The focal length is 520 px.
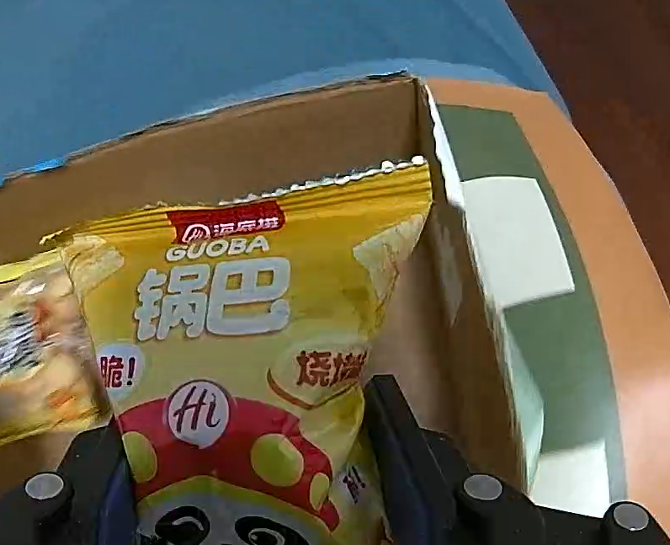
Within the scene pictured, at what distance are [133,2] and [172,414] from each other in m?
0.997

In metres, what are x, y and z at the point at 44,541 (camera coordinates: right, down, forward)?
(-0.041, 0.041, 0.061)

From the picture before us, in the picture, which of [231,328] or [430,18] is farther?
[430,18]

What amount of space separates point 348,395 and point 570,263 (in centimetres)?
18.9

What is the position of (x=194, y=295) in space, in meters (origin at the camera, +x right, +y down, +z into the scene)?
(-0.026, 0.004, 0.094)

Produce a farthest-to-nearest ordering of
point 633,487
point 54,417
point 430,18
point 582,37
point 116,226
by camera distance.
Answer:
1. point 582,37
2. point 430,18
3. point 54,417
4. point 633,487
5. point 116,226

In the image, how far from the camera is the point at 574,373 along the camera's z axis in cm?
22.0

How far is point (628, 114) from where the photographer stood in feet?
3.791

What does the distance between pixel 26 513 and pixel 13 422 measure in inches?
9.29

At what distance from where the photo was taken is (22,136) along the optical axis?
791 mm

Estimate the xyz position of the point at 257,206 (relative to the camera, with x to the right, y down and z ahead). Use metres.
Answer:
(-0.016, -0.013, 0.103)

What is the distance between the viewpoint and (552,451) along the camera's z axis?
0.214 m

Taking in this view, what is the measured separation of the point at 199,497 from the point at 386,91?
0.535ft

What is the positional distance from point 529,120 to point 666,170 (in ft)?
3.579

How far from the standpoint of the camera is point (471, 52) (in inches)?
28.79

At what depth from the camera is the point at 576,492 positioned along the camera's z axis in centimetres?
20.7

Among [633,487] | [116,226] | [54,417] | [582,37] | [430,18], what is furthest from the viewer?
[582,37]

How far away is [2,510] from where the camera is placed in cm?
6.1

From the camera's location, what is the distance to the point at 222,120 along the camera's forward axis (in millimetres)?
202

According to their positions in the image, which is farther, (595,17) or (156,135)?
(595,17)

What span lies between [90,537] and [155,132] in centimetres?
17.6

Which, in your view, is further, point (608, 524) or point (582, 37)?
point (582, 37)

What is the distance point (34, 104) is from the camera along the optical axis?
31.77 inches
